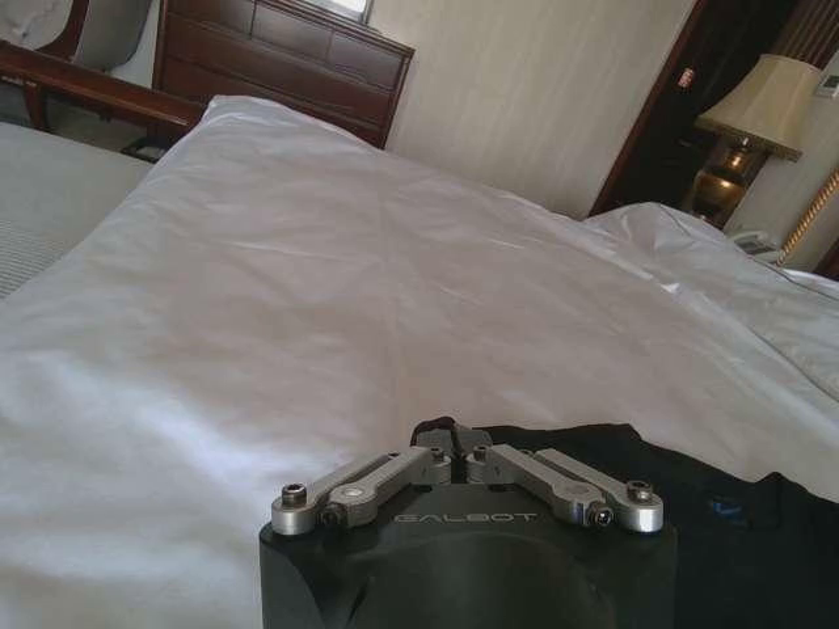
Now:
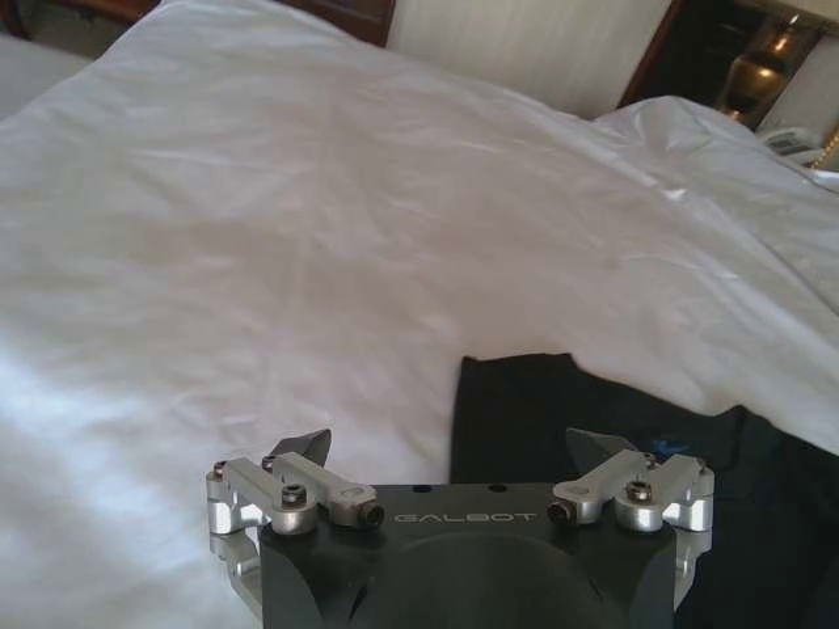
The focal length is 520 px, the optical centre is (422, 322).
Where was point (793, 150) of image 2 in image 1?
[758, 250]
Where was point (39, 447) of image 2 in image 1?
[234, 493]
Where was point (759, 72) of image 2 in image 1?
[720, 184]
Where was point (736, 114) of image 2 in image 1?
[703, 218]
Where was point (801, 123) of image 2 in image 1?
[761, 227]
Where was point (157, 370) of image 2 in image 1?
[309, 430]
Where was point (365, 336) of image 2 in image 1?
[460, 405]
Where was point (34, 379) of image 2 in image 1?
[215, 435]
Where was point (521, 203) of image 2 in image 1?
[550, 294]
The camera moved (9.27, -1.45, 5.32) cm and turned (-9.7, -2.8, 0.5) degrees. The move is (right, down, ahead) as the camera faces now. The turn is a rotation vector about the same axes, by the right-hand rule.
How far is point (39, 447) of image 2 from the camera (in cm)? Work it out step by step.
Match in image 1: (234, 493)
Lens distortion: small
With the camera's turn undone = (234, 493) rotated by (9.7, 2.8, -0.5) degrees = (270, 399)
Disparity in x = 270 - 39 = 231 px
Pixels from centre = 270 - 422 = -152 px
Depth = (focal length * move right - pixels from centre * move ahead) / disparity = (520 * 9.27 - (-152) * 5.32) / 231 = (4820.4 - (-808.64)) / 231 = 5629.04 / 231 = 24.4 cm
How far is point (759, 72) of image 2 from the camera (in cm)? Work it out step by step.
Match in image 1: (720, 184)
Lens distortion: small
With the camera's turn undone = (720, 184) rotated by (9.7, 2.8, -0.5) degrees = (774, 75)
Disparity in x = 774 - 759 = 15 px
Pixels from centre = 774 - 422 = 352 px
Depth = (focal length * move right - pixels from centre * move ahead) / disparity = (520 * 9.27 - 352 * 5.32) / 15 = (4820.4 - 1872.64) / 15 = 2947.76 / 15 = 196.5 cm
